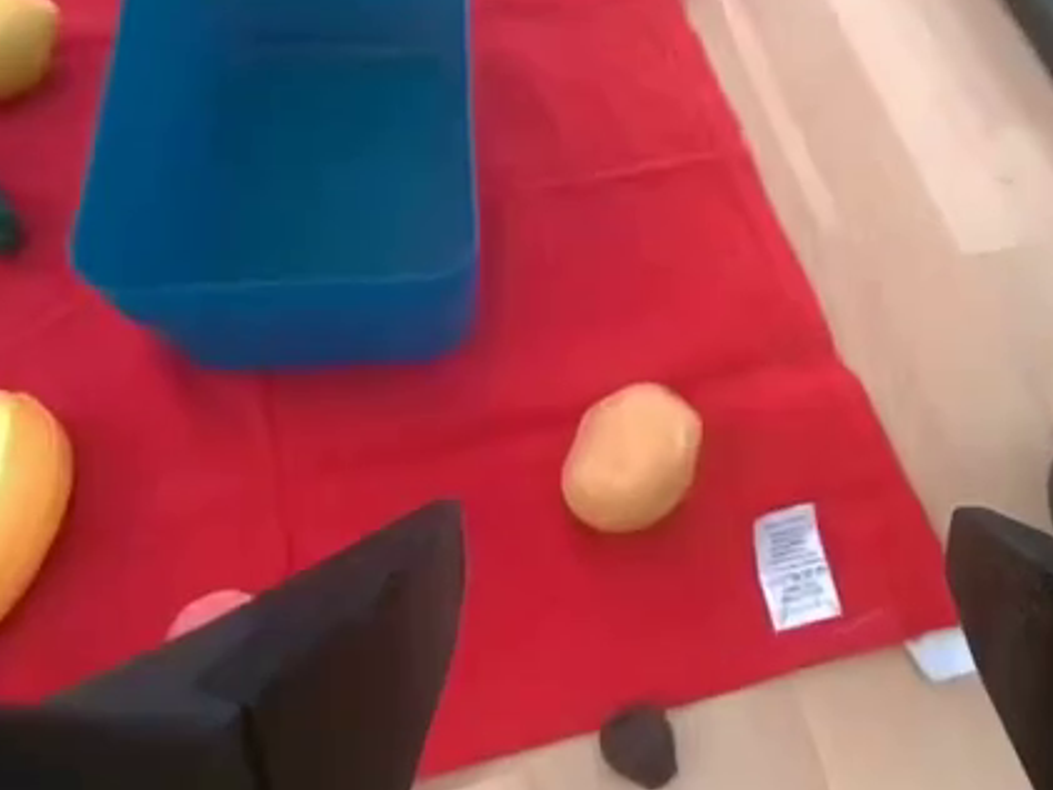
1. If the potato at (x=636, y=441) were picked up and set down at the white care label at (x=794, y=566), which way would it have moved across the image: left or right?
right
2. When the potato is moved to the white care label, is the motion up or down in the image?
down
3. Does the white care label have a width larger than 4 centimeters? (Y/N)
N.
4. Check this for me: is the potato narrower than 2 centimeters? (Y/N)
N.
